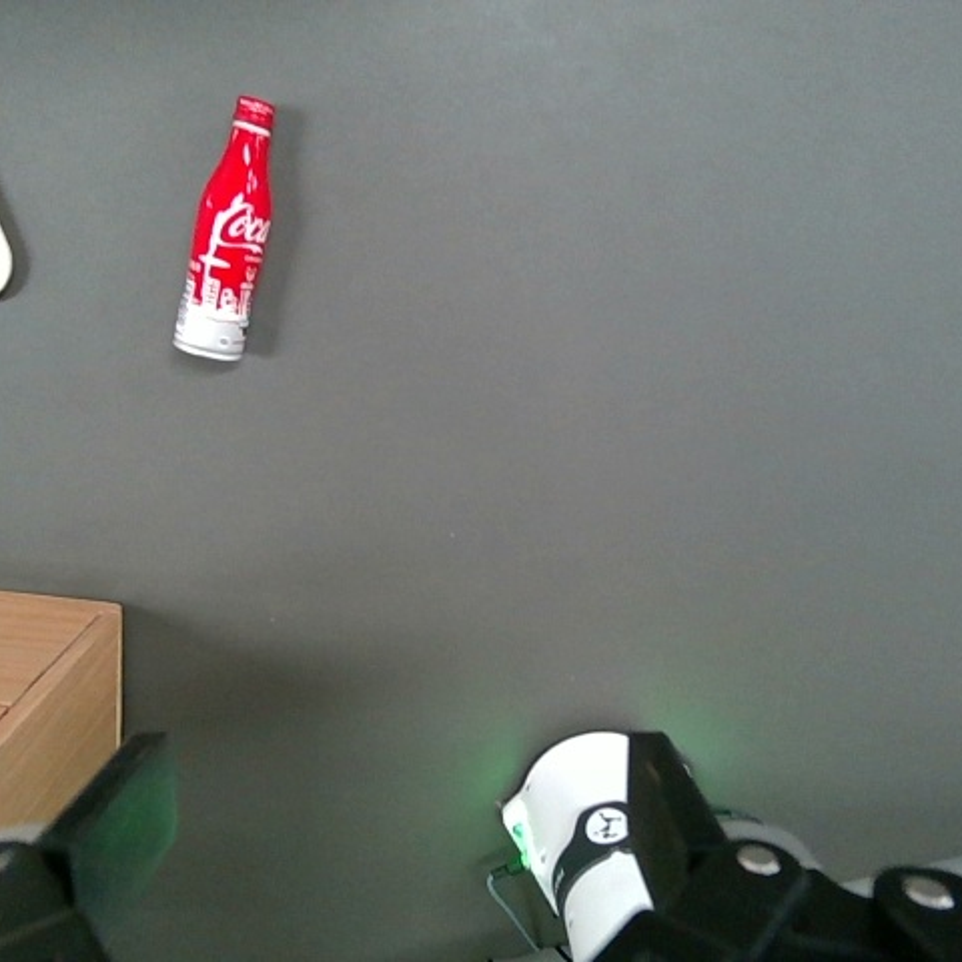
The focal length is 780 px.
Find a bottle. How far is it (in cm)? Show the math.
Pixel: (233, 221)
Opposite edges: (205, 354), (258, 101)
Apparent size = √((258 − 205)² + (354 − 101)²) = 258 px
True size ≈ 18.6 cm
Depth = focal length × true size / apparent size = 780 × 18.6 / 258 = 56.2 cm
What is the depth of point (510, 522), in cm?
67.5
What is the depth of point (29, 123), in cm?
57.9
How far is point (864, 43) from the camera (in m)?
0.584
